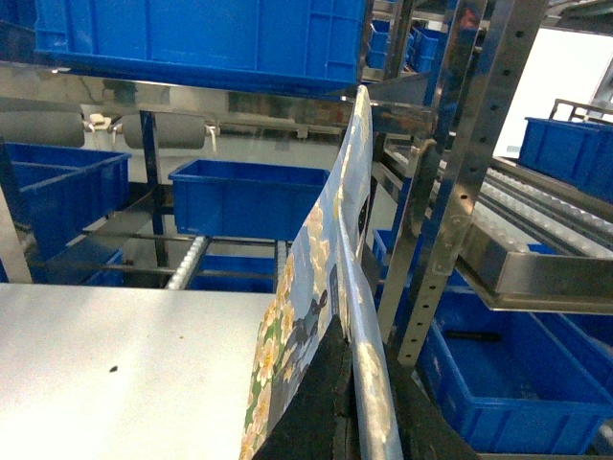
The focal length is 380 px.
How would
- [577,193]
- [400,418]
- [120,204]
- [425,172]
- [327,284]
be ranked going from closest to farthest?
[400,418] < [327,284] < [425,172] < [577,193] < [120,204]

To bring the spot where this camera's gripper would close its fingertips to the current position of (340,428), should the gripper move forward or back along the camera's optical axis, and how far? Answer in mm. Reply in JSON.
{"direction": "back", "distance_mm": 35}

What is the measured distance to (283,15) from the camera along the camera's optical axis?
0.47m

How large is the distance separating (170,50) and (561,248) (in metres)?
0.74

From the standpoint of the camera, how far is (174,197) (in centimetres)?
103.8

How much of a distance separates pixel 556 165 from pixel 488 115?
0.85 meters

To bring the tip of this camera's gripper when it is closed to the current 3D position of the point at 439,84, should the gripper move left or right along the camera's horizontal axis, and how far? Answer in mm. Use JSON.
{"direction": "right", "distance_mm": 169}

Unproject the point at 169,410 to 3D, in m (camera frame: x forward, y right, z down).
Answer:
(0.476, -0.179, 0.216)

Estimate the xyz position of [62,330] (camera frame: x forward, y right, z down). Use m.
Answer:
(0.575, -0.377, 0.139)

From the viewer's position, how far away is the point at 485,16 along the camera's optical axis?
0.51 meters

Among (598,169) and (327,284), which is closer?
(327,284)

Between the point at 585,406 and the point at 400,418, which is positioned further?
the point at 585,406

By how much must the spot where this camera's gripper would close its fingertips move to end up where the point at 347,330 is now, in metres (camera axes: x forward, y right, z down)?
(-0.016, -0.001, -0.002)

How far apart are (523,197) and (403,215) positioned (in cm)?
61.8

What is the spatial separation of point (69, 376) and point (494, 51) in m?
0.72

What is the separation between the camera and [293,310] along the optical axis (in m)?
0.17

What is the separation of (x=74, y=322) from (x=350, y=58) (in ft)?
1.85

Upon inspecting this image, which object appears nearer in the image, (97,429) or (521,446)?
(97,429)

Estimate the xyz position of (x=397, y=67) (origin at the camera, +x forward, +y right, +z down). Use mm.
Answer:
(1043, 232, -465)

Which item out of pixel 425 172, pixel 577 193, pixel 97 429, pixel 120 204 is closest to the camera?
pixel 97 429

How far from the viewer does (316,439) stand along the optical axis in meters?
0.06

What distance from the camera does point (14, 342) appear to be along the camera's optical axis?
547 mm

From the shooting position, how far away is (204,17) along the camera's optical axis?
1.525ft

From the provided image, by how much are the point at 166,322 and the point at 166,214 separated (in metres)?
0.83

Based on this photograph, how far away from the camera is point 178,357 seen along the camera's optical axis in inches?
21.61

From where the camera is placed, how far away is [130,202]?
4.252 ft

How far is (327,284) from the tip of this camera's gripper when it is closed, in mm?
27
